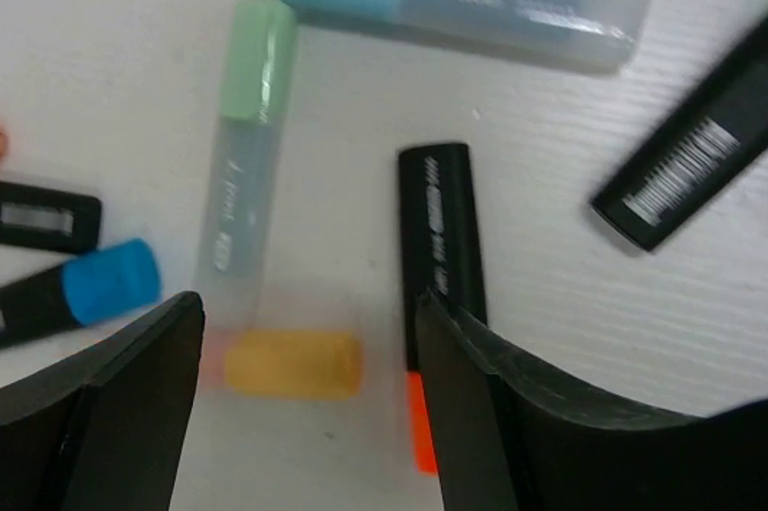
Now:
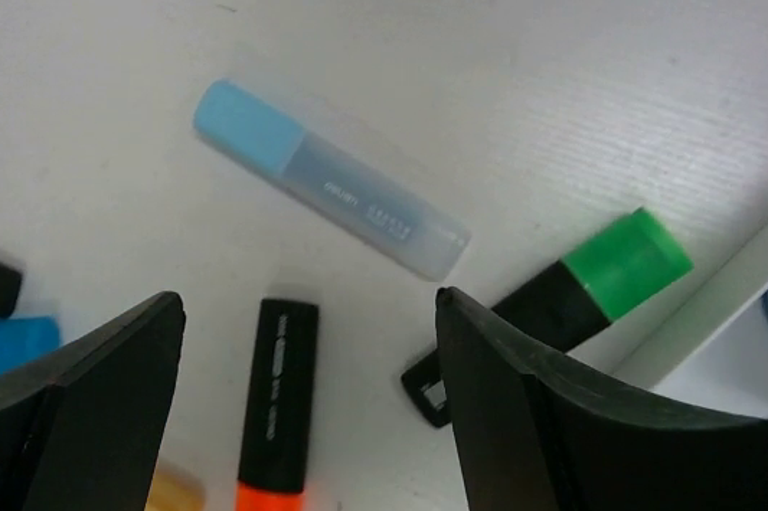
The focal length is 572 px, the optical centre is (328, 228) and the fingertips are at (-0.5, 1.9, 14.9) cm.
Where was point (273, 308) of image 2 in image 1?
[414, 156]
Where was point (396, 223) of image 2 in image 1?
[554, 7]
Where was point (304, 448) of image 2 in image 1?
[482, 306]
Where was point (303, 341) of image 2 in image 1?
[459, 184]
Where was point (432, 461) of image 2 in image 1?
[648, 294]
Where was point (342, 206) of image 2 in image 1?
[481, 13]
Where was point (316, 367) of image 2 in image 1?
[478, 214]
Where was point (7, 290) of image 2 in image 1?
[87, 220]
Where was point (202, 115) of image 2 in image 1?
out of view
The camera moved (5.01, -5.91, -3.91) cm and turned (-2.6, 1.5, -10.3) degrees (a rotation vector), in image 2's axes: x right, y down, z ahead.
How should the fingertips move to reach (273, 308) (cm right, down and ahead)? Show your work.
Same point in image 1: (414, 156)
Lens distortion: small
Corrected for the turn = (414, 156) rotated by (2.6, -1.5, 10.3) degrees = (413, 145)
Parallax in y = 145 − 308 = -163 px
Pixels from centre = 145 − 228 = -83 px
Depth = (focal length × move down − pixels from centre × move ahead) / parallax = (572 × (-5.91) − (-83) × (-3.91)) / (-163) = (-3380.52 − 324.53) / (-163) = -3705.05 / (-163) = 22.7 cm
Right of the camera = (x − centre x) × depth / focal length = (273 − 328) × 22.7 / 572 = -2.2 cm
Down from the camera = (y − centre y) × depth / focal length = (308 − 228) × 22.7 / 572 = 3.2 cm
Offset = (right, down, depth) − fingertips = (-2.2, 3.2, 22.7) − (-0.5, 1.9, 14.9) = (-1.7, 1.3, 7.8) cm
Between the fingers? no
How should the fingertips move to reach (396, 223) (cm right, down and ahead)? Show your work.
Same point in image 1: (554, 7)
Lens distortion: small
Corrected for the turn = (554, 7) rotated by (2.6, -1.5, 10.3) degrees = (579, 23)
Parallax in y = 23 − 223 = -200 px
Pixels from centre = 23 − 228 = -205 px
Depth = (focal length × move down − pixels from centre × move ahead) / parallax = (572 × (-5.91) − (-205) × (-3.91)) / (-200) = (-3380.52 − 801.55) / (-200) = -4182.07 / (-200) = 20.9 cm
Right of the camera = (x − centre x) × depth / focal length = (396 − 328) × 20.9 / 572 = 2.5 cm
Down from the camera = (y − centre y) × depth / focal length = (223 − 228) × 20.9 / 572 = -0.2 cm
Offset = (right, down, depth) − fingertips = (2.5, -0.2, 20.9) − (-0.5, 1.9, 14.9) = (3.0, -2.1, 6.0) cm
Between the fingers? no
